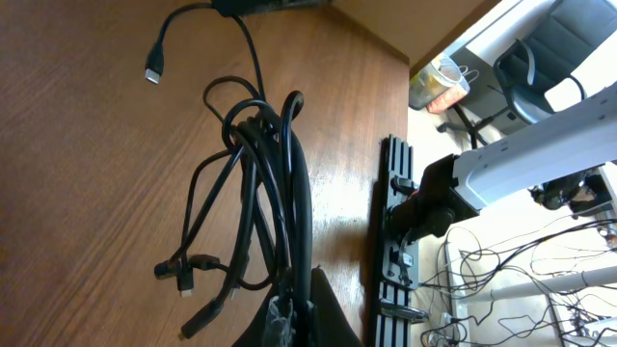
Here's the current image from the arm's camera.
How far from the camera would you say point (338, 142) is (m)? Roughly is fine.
0.58 m

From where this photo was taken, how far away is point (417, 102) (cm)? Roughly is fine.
231 cm

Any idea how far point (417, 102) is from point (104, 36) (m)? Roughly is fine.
2.19 m

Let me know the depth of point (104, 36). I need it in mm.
450 mm

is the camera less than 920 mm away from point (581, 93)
No

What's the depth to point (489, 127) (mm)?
2623 mm

